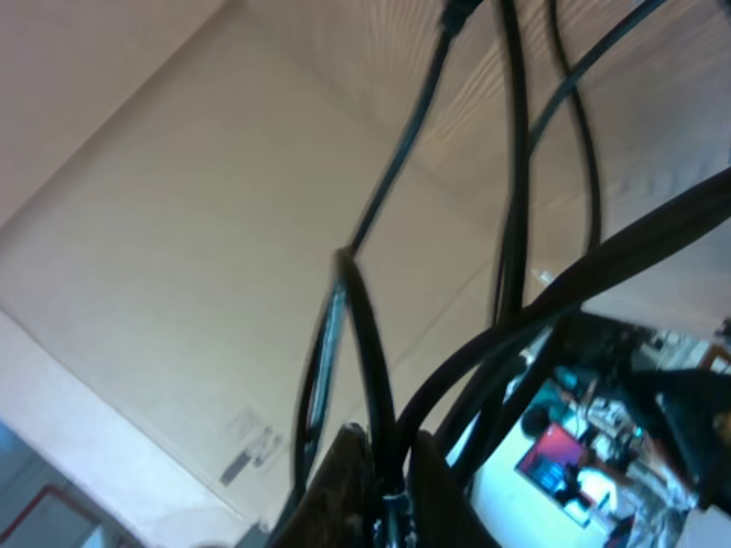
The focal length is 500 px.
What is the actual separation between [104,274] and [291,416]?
0.427m

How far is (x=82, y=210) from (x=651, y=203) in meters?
0.878

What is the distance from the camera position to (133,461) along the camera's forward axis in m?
0.986

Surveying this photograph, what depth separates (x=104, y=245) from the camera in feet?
2.954

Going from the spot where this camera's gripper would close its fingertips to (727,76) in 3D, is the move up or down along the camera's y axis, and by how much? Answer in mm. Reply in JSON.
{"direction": "up", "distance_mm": 139}

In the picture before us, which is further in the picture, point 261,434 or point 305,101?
point 261,434

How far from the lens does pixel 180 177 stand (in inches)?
34.70

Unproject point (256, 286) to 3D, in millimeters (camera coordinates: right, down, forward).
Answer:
(-196, 23, 921)

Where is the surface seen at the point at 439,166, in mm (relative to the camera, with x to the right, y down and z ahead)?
(116, -167, 760)

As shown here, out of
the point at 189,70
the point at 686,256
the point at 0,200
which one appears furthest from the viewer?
the point at 189,70

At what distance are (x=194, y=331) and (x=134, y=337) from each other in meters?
0.107

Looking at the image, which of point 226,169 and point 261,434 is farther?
point 261,434

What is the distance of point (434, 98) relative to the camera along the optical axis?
555 millimetres

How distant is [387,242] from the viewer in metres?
0.912

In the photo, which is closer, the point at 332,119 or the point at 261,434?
the point at 332,119

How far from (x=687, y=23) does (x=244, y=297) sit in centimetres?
80.4

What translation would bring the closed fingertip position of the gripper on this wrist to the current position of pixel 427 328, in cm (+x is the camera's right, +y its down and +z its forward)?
(11.2, 6.8, 84.0)

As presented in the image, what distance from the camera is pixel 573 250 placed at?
62.2cm

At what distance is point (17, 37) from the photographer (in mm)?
580

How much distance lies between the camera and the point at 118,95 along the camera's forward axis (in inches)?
30.93

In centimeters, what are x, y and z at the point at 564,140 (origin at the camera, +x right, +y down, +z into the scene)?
(17.5, -11.7, 42.1)

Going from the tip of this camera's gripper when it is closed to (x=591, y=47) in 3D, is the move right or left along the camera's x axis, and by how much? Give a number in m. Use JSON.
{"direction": "right", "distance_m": 0.137}

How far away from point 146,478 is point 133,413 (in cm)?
13.9

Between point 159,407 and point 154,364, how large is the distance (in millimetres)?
86

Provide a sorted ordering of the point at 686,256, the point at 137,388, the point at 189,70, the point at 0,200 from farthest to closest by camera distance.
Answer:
1. the point at 137,388
2. the point at 189,70
3. the point at 0,200
4. the point at 686,256

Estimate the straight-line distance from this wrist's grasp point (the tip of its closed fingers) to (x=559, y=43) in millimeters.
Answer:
321

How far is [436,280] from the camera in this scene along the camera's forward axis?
3.028 ft
